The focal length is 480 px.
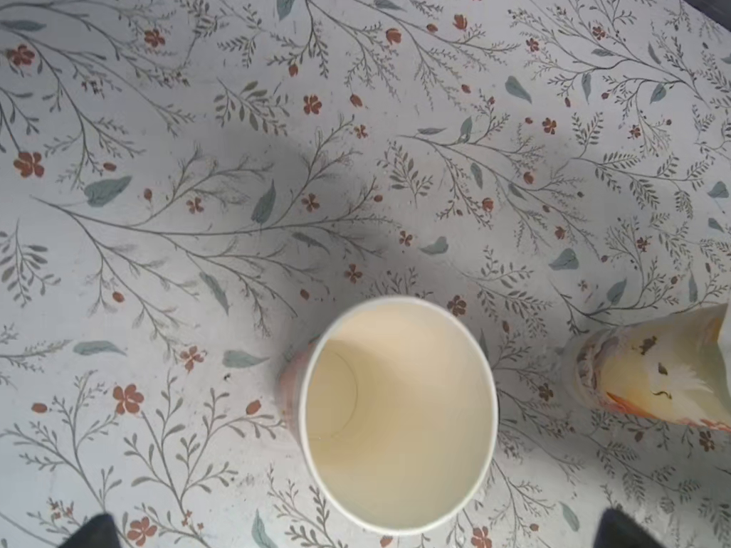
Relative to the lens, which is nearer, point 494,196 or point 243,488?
point 243,488

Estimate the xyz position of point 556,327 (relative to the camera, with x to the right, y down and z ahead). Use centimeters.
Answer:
(17.0, 4.4, 43.2)

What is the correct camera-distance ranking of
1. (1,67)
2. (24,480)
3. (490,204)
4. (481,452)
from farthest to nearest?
1. (490,204)
2. (1,67)
3. (24,480)
4. (481,452)

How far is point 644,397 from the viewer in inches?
13.58

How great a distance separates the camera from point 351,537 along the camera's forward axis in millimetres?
345

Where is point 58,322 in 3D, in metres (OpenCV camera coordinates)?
(-0.202, 0.029, 0.310)

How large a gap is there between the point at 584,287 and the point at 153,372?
373 millimetres

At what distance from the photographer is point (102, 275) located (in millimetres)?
323

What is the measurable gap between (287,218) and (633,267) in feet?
1.106

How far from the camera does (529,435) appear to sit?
1.329 feet

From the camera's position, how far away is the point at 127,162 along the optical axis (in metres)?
0.340

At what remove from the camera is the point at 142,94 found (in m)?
0.352

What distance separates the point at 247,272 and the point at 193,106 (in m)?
0.128

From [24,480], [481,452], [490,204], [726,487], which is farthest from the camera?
[726,487]

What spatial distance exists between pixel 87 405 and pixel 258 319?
0.120 m

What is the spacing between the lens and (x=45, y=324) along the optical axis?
0.307 meters

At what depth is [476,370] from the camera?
216 millimetres

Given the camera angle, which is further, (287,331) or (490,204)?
(490,204)

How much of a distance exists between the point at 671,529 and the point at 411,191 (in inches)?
14.21

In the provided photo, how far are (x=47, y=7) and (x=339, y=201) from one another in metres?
0.252

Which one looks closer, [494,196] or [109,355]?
[109,355]

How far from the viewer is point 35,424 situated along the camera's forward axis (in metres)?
0.296

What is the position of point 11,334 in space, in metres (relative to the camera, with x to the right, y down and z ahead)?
(-0.227, 0.036, 0.300)
